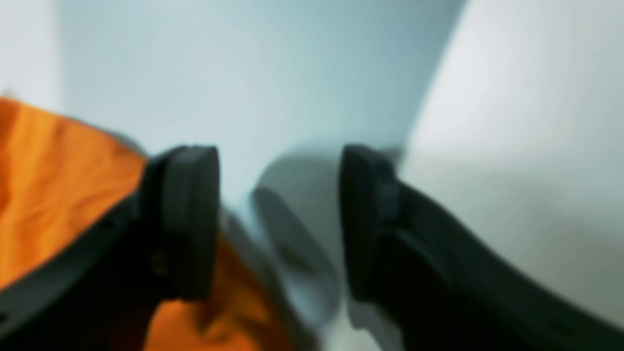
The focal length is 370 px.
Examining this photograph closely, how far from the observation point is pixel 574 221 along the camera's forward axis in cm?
11.3

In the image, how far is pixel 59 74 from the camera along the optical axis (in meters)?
0.159

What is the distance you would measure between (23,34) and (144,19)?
68mm

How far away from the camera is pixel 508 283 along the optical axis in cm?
6.4

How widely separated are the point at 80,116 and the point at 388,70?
0.128m

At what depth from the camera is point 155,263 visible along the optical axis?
0.275ft

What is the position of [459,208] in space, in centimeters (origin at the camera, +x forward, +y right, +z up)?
(11.9, 4.5, -1.0)

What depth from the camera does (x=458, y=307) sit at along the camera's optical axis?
0.208 feet

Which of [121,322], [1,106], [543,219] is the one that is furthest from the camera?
[1,106]

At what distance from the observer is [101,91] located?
6.02 inches

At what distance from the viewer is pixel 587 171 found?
11.4 centimetres

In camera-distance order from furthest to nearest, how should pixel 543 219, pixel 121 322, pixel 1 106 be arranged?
1. pixel 1 106
2. pixel 543 219
3. pixel 121 322

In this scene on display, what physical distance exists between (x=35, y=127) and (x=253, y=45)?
10.5 centimetres

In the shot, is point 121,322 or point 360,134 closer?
point 121,322

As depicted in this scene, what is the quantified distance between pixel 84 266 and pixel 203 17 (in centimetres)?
11.7

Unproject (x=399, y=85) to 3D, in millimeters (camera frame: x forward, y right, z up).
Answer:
(129, 29, 30)

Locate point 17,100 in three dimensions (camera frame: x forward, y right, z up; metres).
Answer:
(0.162, -0.137, 0.035)

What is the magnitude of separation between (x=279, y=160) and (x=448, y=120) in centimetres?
5.7

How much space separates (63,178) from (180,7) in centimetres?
8.7

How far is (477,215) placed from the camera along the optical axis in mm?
118

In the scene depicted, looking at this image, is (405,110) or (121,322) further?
(405,110)

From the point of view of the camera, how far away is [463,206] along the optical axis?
0.119m

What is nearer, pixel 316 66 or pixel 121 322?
pixel 121 322
